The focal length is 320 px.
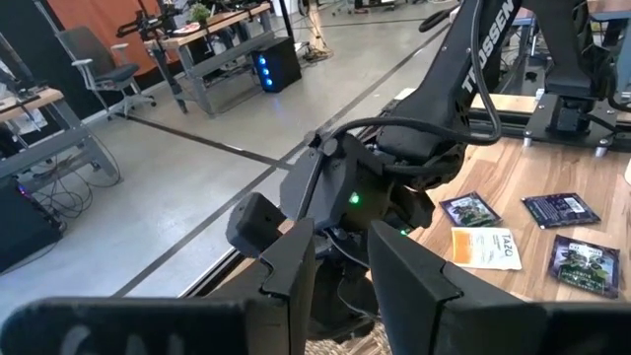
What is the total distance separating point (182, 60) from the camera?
3.036m

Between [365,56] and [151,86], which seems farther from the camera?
[151,86]

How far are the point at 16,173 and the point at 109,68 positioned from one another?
7.215 feet

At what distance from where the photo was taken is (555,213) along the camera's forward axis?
1.521ft

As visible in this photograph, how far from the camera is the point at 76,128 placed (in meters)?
2.515

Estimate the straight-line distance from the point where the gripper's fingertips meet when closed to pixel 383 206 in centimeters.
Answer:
14.8

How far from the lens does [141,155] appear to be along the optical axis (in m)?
3.067

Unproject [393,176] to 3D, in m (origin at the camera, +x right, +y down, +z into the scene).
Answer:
(0.061, -0.003, 0.256)

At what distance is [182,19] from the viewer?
312.5 centimetres

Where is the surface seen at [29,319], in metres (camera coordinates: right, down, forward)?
(-0.031, 0.015, 0.034)

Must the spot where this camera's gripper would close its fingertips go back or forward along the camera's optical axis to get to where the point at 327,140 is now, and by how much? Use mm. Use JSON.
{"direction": "forward", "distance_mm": 128}

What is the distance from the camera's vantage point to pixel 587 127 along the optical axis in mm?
565

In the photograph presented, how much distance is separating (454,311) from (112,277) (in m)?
2.181

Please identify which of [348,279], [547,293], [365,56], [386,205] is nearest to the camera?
[386,205]

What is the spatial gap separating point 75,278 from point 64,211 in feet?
3.059

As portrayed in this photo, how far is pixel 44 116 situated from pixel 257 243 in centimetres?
346.2

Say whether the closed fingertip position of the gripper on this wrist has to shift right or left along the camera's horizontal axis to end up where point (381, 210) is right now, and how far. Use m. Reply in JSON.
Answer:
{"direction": "right", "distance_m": 0.040}

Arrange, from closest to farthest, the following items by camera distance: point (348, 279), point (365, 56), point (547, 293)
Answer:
1. point (348, 279)
2. point (547, 293)
3. point (365, 56)

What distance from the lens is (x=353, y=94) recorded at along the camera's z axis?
3.100 meters

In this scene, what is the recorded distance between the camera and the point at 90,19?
147.46 inches

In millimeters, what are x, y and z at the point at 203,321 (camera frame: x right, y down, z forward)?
(-12, 15, 35)

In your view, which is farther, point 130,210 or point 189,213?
point 130,210

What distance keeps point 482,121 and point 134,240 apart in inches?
83.17

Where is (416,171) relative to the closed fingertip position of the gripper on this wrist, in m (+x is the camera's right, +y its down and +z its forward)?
(0.067, -0.026, 0.139)

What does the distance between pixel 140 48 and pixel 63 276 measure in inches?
130.30

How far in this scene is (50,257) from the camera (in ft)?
6.868

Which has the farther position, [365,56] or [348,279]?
[365,56]
